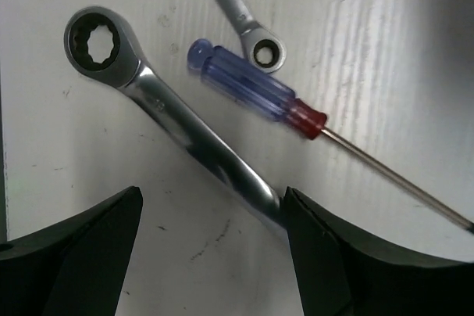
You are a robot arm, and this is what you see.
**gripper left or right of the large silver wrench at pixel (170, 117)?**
Right.

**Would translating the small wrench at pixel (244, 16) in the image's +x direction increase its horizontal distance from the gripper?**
Yes.

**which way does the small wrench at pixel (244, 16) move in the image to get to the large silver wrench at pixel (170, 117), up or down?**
Down.

